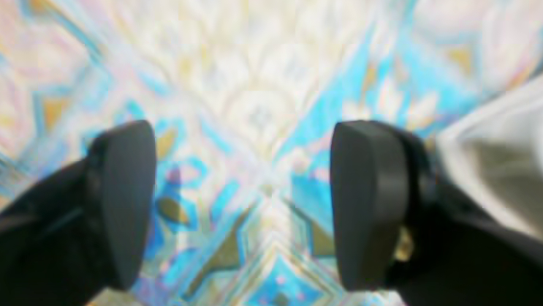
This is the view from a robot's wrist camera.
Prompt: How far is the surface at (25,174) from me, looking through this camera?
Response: 18.4 cm

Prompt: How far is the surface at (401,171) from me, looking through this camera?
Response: 8.3 cm

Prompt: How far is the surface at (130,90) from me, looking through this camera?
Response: 18.8 cm

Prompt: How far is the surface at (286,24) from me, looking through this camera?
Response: 19.3 cm

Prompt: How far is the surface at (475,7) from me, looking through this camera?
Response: 19.8 cm

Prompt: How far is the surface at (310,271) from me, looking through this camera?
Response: 19.2 cm

